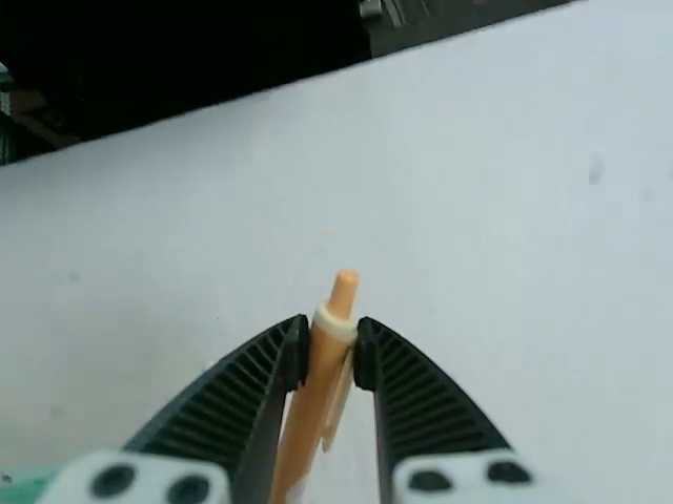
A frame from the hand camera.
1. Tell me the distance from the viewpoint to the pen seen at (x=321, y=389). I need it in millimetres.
It's 137 mm away.
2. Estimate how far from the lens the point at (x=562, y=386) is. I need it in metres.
Its depth is about 0.333 m.
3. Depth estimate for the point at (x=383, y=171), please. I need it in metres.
Around 0.402 m.
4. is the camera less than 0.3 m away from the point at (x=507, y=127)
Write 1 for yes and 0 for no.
0
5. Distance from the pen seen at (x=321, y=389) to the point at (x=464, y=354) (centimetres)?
Around 23.1 cm, point to point.
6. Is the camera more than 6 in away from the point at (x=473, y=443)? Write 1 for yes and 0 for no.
0
